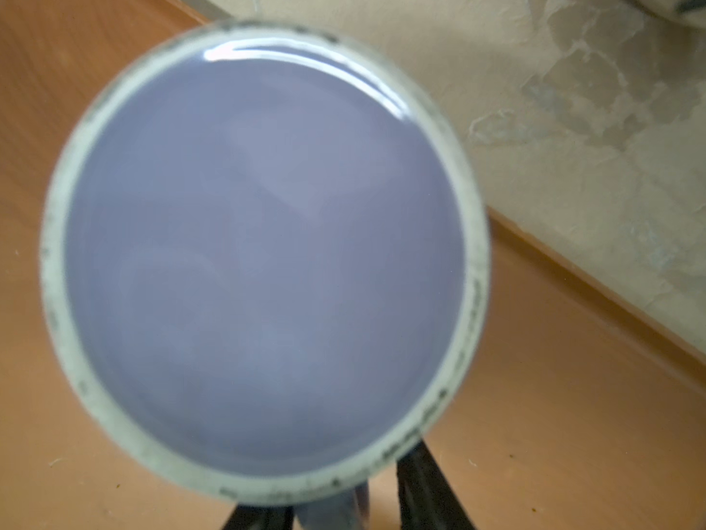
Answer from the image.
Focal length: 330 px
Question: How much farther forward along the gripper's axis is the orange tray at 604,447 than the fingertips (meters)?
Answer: 0.025

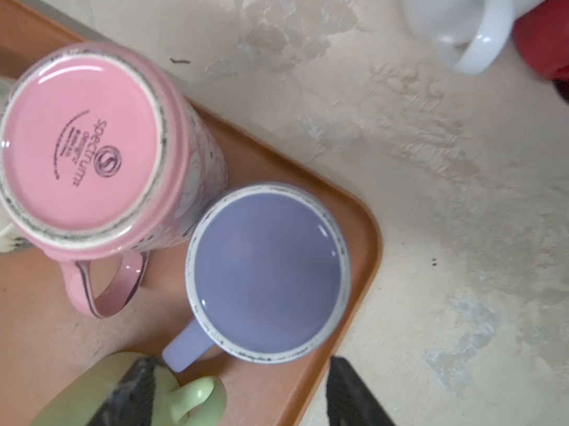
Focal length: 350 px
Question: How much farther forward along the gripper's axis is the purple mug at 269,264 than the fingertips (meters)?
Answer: 0.065

